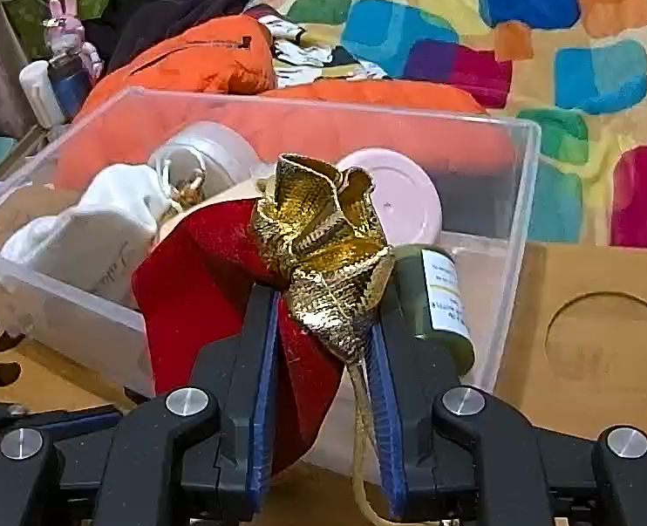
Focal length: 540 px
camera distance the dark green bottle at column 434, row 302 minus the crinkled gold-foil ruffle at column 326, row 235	9.9 centimeters.
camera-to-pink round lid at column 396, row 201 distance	24.9 centimeters.
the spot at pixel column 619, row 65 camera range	54.1 centimeters.
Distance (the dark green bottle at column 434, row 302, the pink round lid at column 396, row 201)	6.2 centimeters.
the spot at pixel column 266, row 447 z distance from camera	8.0 centimeters.
